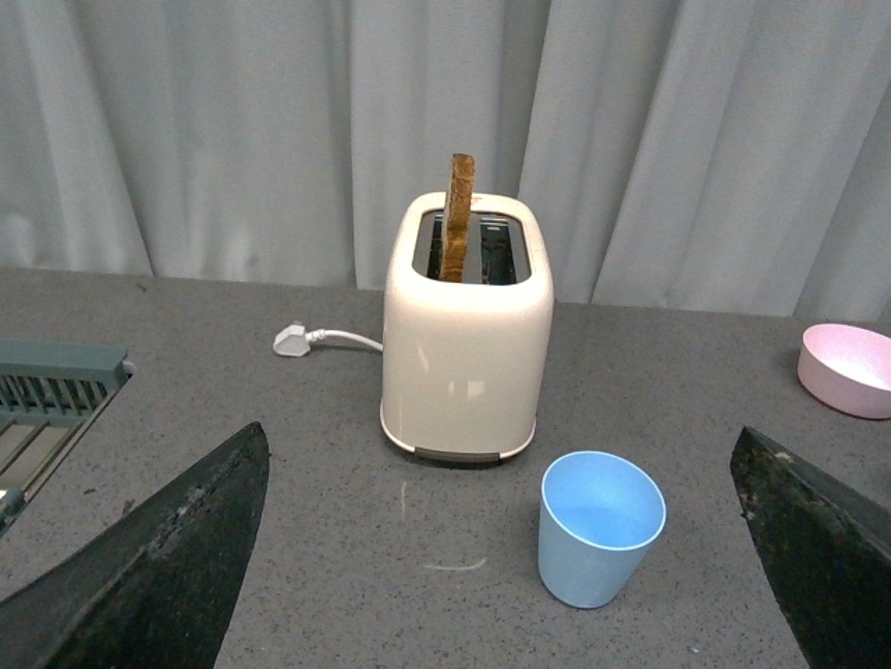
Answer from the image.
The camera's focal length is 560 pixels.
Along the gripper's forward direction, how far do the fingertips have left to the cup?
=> ~20.7 cm
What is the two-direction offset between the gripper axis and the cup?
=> right 10.2 cm; down 23.0 cm
